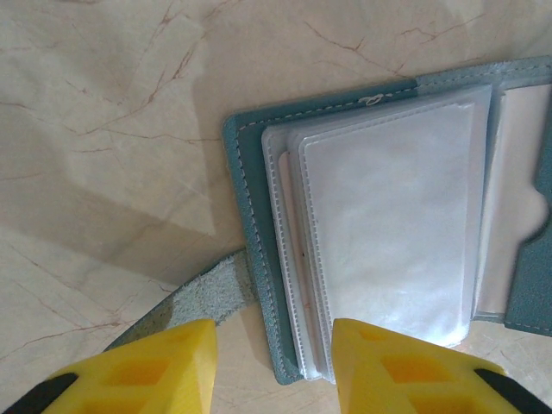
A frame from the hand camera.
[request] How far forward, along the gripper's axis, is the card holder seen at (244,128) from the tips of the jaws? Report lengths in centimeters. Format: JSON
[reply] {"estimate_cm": 2.2}
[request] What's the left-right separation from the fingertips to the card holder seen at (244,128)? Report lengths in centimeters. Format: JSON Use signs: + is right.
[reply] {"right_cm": -0.8}
